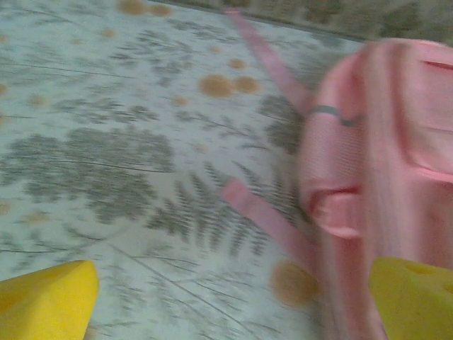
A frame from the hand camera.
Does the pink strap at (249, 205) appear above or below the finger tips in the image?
above
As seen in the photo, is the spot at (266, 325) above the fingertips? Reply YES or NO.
NO
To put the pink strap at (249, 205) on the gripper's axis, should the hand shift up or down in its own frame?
down
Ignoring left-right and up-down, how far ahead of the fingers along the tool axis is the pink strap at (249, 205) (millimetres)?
160 millimeters
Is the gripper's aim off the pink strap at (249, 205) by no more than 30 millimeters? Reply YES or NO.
NO
